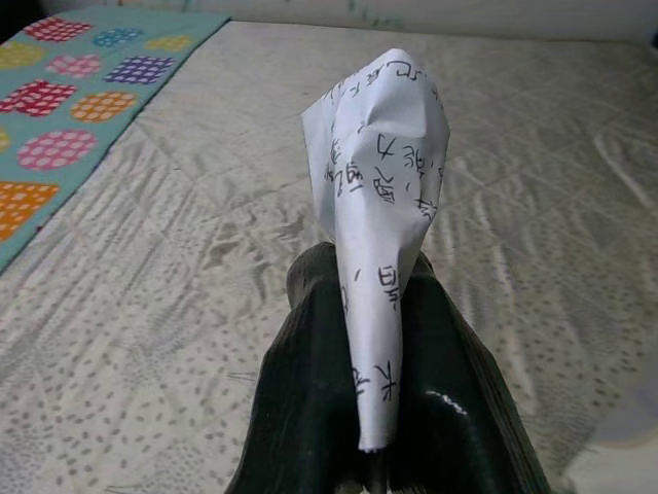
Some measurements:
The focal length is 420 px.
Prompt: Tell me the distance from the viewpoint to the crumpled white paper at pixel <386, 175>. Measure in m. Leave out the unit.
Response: 0.07

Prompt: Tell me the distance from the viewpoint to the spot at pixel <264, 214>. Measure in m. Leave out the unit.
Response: 0.64

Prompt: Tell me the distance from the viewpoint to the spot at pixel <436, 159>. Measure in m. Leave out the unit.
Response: 0.07

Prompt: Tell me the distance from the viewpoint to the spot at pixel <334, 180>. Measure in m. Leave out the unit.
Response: 0.07

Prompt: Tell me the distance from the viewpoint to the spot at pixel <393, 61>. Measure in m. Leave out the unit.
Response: 0.07

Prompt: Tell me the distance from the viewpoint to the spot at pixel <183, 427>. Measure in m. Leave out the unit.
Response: 0.42

